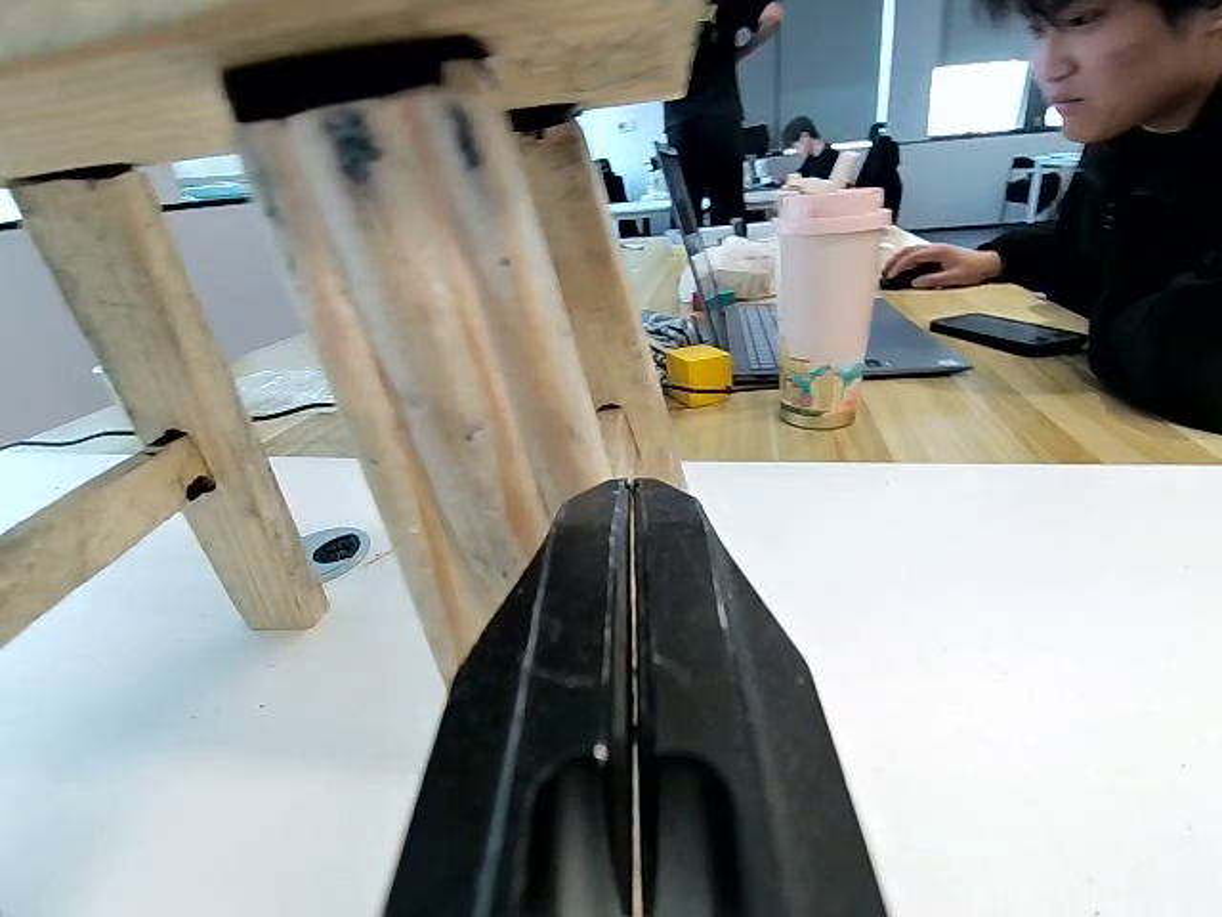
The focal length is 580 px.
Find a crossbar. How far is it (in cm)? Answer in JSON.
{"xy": [96, 535], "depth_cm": 19.2}
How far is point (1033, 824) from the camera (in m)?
0.18
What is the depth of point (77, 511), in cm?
18.8
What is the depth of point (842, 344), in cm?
45.8
